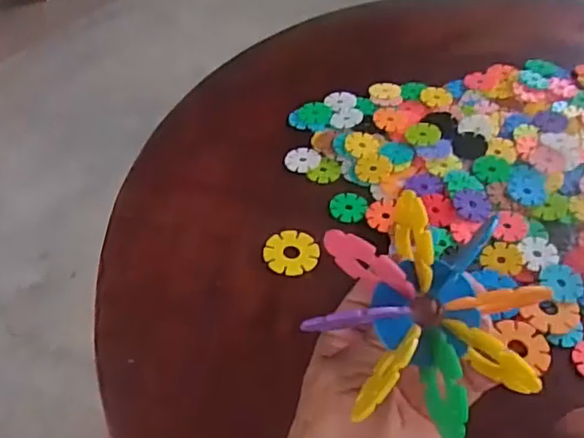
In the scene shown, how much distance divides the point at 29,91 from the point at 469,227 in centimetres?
115.9

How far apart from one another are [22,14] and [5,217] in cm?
67.0

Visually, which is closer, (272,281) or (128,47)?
(272,281)

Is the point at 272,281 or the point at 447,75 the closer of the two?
the point at 272,281

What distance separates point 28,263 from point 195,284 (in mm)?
828

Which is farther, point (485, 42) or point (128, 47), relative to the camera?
point (128, 47)

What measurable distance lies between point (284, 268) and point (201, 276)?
0.211 ft

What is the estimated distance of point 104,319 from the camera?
442 mm

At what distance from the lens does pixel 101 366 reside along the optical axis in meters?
0.42

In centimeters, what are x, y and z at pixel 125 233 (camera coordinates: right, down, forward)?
(-13.5, 1.2, 49.2)

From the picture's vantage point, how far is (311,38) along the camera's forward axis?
26.35 inches

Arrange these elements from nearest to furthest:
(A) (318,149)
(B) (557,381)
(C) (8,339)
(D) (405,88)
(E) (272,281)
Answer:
(B) (557,381)
(E) (272,281)
(A) (318,149)
(D) (405,88)
(C) (8,339)

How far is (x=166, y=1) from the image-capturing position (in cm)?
168.0

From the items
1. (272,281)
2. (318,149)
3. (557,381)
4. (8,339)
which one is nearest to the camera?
(557,381)

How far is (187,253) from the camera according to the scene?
1.585ft

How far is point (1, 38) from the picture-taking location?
4.914 feet

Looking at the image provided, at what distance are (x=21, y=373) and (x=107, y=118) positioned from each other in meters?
0.57

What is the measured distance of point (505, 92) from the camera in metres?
0.60

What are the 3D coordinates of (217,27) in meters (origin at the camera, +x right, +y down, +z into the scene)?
(-0.192, -0.495, 1.579)

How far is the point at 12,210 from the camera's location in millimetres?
1198

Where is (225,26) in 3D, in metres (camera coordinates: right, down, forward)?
(-0.174, -0.500, 1.583)

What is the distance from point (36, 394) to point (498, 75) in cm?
80.9

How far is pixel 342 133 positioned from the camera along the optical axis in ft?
1.87
